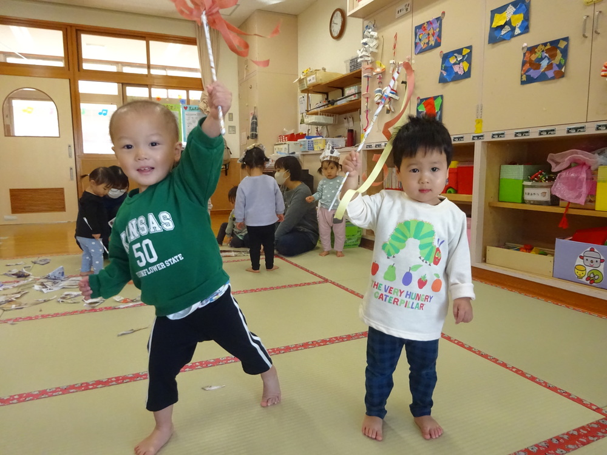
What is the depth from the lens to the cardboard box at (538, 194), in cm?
257.2
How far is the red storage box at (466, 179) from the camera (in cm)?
310.5
